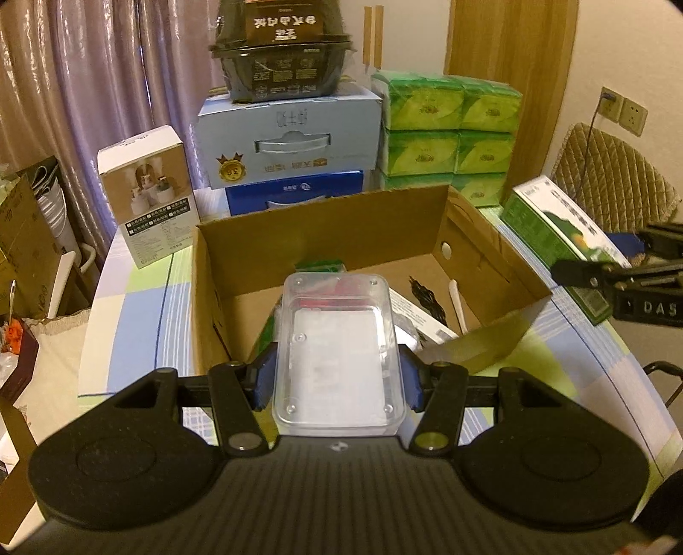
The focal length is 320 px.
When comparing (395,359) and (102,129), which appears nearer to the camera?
(395,359)

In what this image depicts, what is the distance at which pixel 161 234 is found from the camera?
1.463 feet

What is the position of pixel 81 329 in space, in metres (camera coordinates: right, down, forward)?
(-0.715, 0.160, 0.655)

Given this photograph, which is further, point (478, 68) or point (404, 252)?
point (478, 68)

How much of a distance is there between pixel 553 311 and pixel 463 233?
0.205m

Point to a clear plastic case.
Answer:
(337, 354)

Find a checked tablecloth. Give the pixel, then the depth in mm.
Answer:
[137,308], 399 mm

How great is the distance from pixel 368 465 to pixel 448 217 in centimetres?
40.8

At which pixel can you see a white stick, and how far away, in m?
[457, 305], 0.412 m

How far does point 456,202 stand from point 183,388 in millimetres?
391

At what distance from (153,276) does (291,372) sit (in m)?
0.420

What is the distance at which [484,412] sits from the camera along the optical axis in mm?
309

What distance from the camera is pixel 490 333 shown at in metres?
0.259

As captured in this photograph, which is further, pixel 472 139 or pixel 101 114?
pixel 101 114

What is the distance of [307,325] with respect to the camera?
0.144 meters

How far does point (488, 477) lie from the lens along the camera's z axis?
0.150ft

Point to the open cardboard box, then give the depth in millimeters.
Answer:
[325,226], 388 millimeters

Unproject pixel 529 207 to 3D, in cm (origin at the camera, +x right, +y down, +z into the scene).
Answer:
(13.2, -4.5, 19.0)

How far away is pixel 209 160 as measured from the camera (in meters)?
0.422

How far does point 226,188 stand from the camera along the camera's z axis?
0.467 meters

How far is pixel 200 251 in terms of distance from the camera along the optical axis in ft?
1.025
